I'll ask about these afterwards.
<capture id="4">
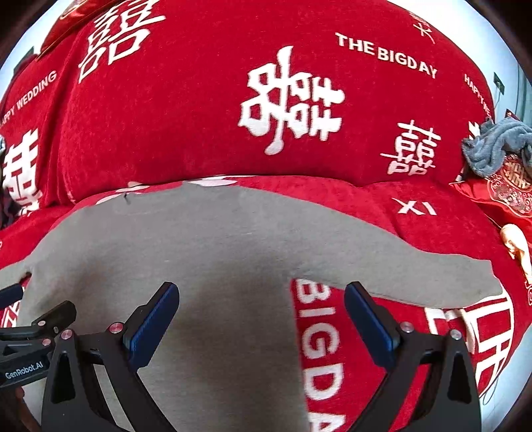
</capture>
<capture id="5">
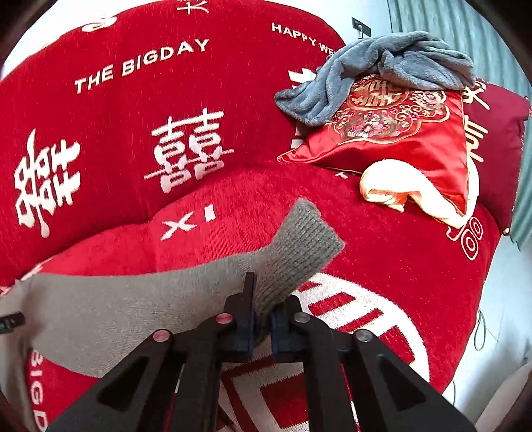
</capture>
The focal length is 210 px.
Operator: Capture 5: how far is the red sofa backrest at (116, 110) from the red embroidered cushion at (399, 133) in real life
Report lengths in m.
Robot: 0.507 m
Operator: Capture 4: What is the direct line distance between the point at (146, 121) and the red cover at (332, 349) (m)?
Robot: 0.432 m
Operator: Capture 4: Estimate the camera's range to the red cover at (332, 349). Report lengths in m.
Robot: 0.147 m
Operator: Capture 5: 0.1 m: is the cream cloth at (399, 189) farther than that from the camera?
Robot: yes
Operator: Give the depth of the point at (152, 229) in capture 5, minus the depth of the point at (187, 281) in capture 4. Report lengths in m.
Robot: 0.147 m
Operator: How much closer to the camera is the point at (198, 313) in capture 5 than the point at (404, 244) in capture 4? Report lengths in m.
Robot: 0.091 m
